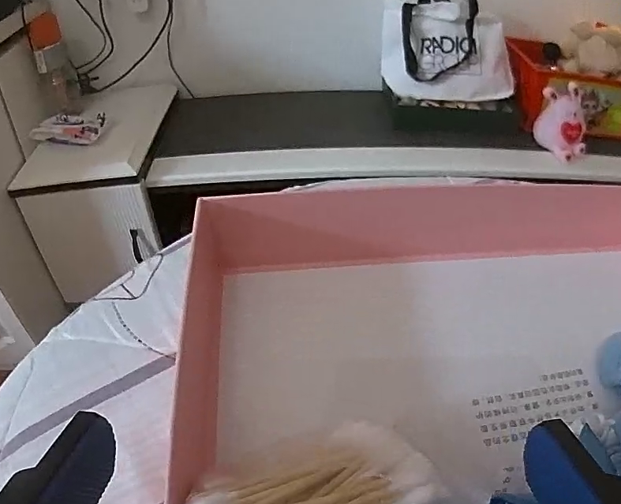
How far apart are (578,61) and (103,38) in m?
1.096

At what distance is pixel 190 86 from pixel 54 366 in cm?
94.7

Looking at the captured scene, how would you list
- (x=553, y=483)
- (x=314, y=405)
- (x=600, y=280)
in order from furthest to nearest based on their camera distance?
1. (x=600, y=280)
2. (x=314, y=405)
3. (x=553, y=483)

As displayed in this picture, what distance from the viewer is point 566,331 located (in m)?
0.268

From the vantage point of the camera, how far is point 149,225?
0.936m

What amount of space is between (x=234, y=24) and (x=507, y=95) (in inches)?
23.78

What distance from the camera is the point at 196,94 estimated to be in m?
1.105

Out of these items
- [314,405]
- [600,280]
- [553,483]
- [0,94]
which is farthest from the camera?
[0,94]

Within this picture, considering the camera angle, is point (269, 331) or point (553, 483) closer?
point (553, 483)

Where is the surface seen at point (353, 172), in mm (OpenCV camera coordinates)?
(80, -151, 936)

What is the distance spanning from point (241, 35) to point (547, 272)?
91.7 centimetres

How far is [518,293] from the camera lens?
293 millimetres

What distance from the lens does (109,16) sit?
0.954 m

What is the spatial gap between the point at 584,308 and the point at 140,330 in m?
0.276

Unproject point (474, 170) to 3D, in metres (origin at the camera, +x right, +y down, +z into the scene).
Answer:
(0.320, -0.162, 0.931)

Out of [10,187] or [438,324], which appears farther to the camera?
[10,187]

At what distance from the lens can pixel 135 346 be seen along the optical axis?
0.270 meters

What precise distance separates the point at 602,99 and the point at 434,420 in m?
1.050

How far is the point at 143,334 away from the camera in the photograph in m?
0.277

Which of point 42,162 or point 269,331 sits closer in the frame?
point 269,331

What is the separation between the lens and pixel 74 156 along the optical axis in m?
0.955

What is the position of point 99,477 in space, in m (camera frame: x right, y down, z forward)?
(-0.047, 0.049, 0.094)

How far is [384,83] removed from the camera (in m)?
1.017
